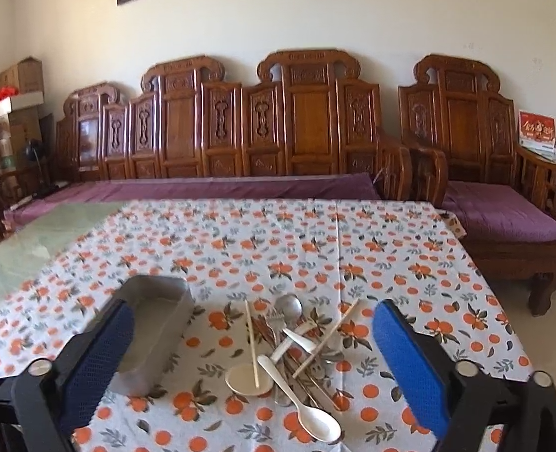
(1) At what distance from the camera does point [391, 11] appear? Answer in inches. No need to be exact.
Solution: 49in.
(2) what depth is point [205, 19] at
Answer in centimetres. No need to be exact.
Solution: Looks like 140cm.
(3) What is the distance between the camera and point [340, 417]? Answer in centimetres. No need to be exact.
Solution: Depth: 31cm.
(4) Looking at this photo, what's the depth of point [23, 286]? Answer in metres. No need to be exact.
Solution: 0.53m.
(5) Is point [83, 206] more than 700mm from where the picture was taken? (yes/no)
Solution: Yes
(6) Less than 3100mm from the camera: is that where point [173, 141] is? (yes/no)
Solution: Yes
